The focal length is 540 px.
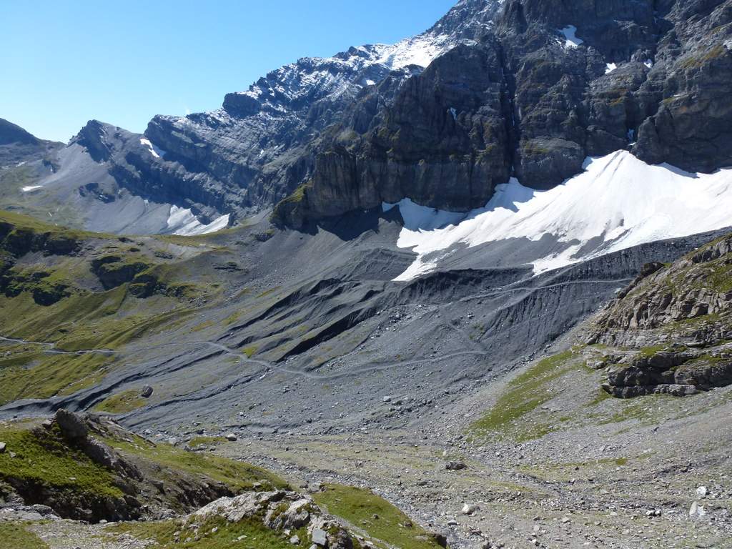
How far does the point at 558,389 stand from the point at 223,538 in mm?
61942

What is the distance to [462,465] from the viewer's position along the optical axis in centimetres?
6200

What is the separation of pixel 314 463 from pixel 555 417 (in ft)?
104

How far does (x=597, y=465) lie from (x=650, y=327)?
33.9 metres

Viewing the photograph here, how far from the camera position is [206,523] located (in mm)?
27453

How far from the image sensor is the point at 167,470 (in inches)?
1597

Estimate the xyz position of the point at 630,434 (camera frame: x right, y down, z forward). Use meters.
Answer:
(27.95, 16.98, 57.41)

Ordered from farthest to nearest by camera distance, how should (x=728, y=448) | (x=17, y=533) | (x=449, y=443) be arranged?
(x=449, y=443), (x=728, y=448), (x=17, y=533)

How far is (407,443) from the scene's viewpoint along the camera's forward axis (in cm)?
7781

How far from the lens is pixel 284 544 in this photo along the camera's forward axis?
24953mm

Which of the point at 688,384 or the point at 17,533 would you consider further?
the point at 688,384

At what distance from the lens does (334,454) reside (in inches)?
2908

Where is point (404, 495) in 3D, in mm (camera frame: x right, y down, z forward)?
(3866, 22295, 54844)

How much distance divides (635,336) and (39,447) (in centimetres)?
7531

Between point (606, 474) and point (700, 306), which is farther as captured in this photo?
point (700, 306)

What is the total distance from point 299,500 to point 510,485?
103ft

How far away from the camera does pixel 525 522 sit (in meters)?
43.0

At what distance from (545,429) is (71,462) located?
180 ft

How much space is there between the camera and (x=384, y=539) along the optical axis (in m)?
37.5

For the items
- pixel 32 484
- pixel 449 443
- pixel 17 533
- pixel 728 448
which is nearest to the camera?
pixel 17 533

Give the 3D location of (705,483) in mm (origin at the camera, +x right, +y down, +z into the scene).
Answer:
(26708, 16429, 42625)

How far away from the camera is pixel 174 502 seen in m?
37.7
